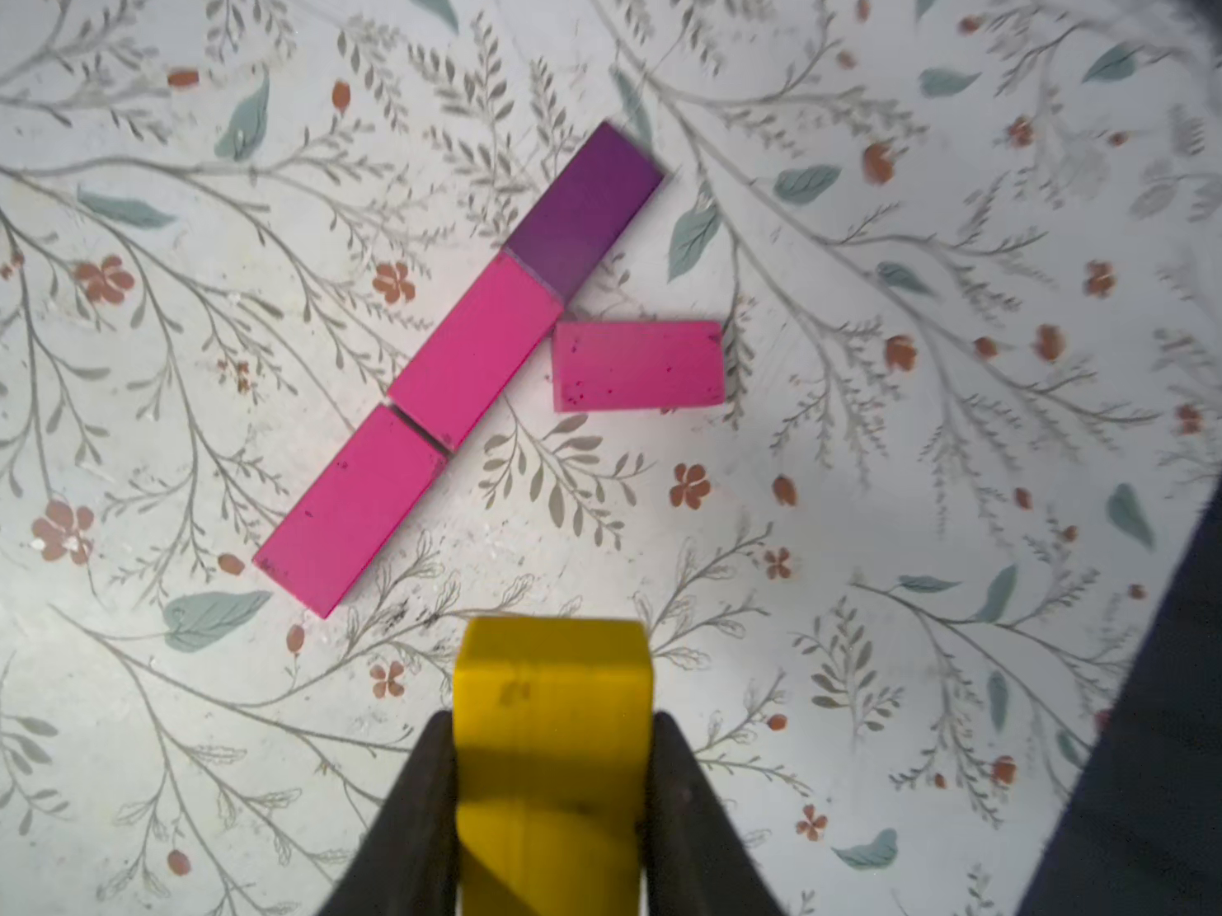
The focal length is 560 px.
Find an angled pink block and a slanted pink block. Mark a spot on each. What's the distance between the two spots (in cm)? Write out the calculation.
Angled pink block: pixel (619, 365), depth ≈ 19.4 cm
Slanted pink block: pixel (504, 313), depth ≈ 18.9 cm
Gap in the image plane ≈ 4.3 cm
Depth gap = 19.4 − 18.9 = 0.5 cm
Straight-line distance = √(gap in the image plane² + depth gap²) = √(4.3² + 0.5²) = 4.3 cm
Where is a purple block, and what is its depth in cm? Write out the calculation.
Location: (608, 180)
Edges: (535, 274), (636, 147)
Apparent size = √((636 − 535)² + (274 − 147)²) = 162 px
True size ≈ 5.8 cm
Depth = focal length × true size ÷ apparent size = 560 × 5.8 ÷ 162 = 20.0 cm
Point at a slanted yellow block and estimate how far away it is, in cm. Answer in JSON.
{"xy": [553, 681], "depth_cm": 8.5}
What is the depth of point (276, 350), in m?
0.189
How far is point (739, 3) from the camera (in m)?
0.225
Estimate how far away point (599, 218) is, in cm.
19.6
